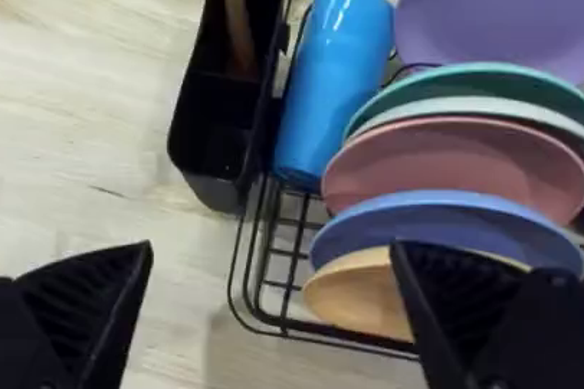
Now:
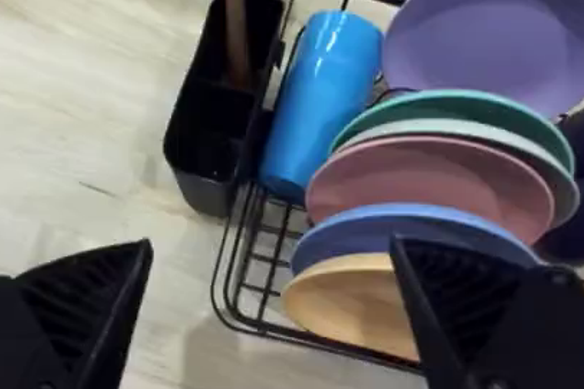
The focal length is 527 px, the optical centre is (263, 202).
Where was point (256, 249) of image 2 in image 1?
[275, 244]
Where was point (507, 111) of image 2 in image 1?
[531, 83]
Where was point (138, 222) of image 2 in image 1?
[152, 223]
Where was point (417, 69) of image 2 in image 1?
[434, 42]
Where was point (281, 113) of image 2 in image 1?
[290, 100]
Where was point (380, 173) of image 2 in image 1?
[398, 157]
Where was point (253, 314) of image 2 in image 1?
[276, 311]
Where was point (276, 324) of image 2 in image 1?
[300, 320]
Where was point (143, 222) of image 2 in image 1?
[157, 222]
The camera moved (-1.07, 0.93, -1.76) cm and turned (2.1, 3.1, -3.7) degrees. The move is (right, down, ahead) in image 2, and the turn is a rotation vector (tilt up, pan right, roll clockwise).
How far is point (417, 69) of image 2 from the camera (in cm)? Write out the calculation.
Same point in image 1: (434, 42)
Lens distortion: small
Corrected for the turn = (434, 42) rotated by (-2.1, -3.1, 3.7) degrees = (411, 75)
Parallax in x = 411 - 417 = -6 px, too small to triangulate
Depth by eye ≈ 46.4 cm
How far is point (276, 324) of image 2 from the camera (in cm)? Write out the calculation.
Same point in image 1: (300, 320)
Lens distortion: small
Corrected for the turn = (300, 320) rotated by (-2.1, -3.1, 3.7) degrees = (263, 341)
Parallax in y = 341 - 324 = 17 px
Pixels from centre = 341 - 202 = 139 px
Depth = (focal length × move down - pixels from centre × move ahead) / parallax = (527 × 0.93 - 139 × (-1.76)) / 17 = (490.11 - (-244.64)) / 17 = 734.75 / 17 = 43.2 cm
